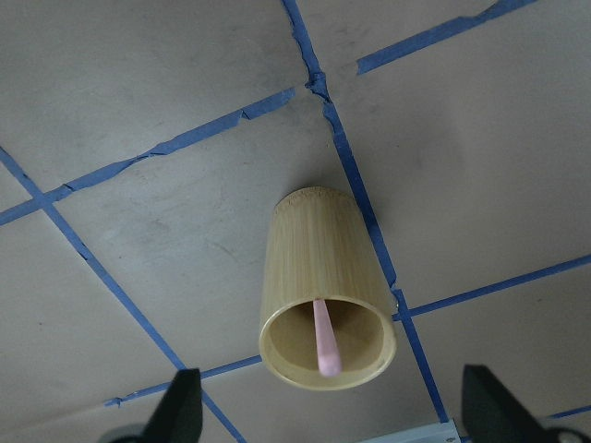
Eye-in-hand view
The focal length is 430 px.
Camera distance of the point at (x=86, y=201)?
I'd say 34.2 cm.

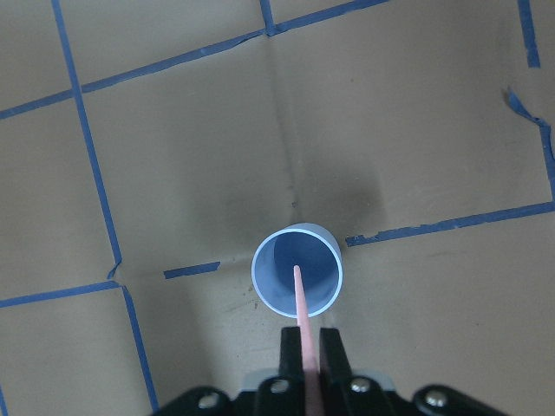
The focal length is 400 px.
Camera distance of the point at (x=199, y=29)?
I'd say 44.3 cm.

